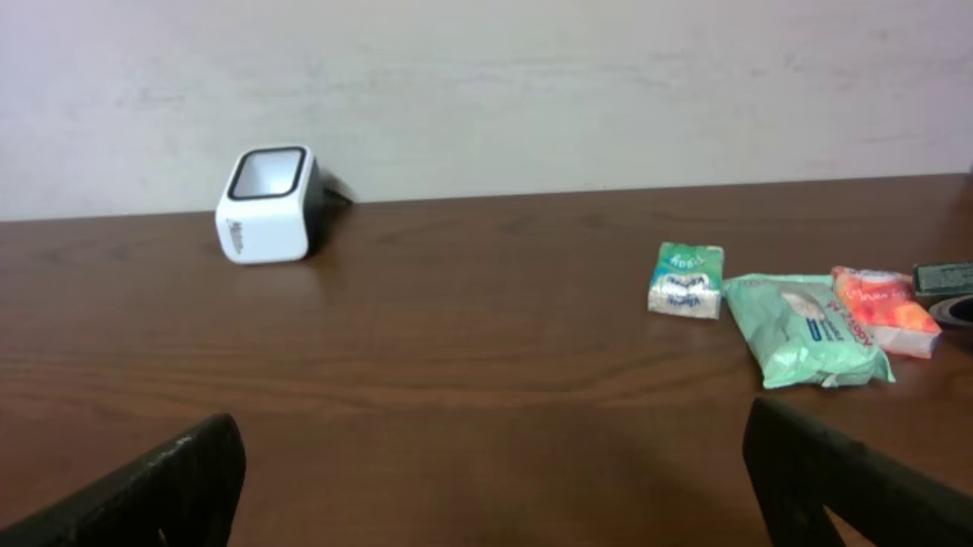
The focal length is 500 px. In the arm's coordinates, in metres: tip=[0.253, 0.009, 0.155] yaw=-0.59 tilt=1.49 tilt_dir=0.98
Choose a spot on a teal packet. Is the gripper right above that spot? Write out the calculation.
Teal packet: pixel (812, 347)
Going straight down, the gripper lands: below the picture
Gap right in the picture ≈ 0.198 m
Gap up in the picture ≈ 0.179 m
Picture right, in the arm's axes = (cos(yaw), sin(yaw)) = (cos(-0.59), sin(-0.59)) = (0.831, -0.556)
Picture up, in the arm's axes = (-sin(yaw), cos(yaw)) = (0.556, 0.831)
Move = gap right · picture right + gap up · picture up = 0.198 · (0.831, -0.556) + 0.179 · (0.556, 0.831) = (0.264, 0.039) m
Target = tip + move = (0.253, 0.009) + (0.264, 0.039) = (0.517, 0.048) m
Length of the move = √(0.264² + 0.039²) = 0.267 m
Lined up (within 0.02 m)? 0.267 ≥ 0.02, so no
